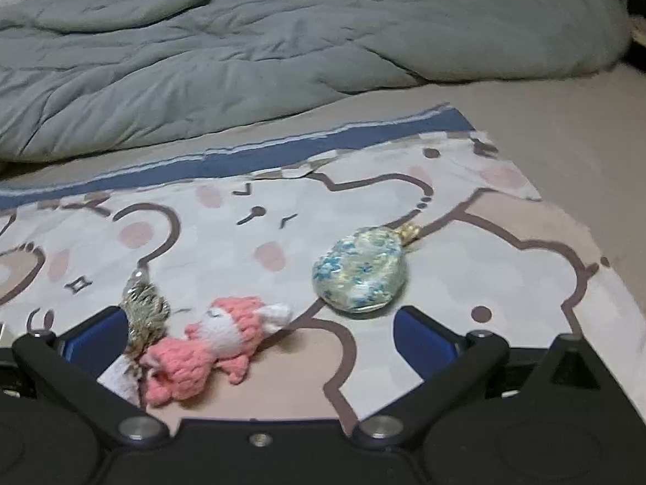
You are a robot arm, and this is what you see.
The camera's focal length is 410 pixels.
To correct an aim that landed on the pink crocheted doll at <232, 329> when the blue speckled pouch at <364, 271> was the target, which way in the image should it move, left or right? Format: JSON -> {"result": "right"}
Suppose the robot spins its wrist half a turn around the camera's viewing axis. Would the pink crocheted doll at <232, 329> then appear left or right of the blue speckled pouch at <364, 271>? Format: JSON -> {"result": "right"}
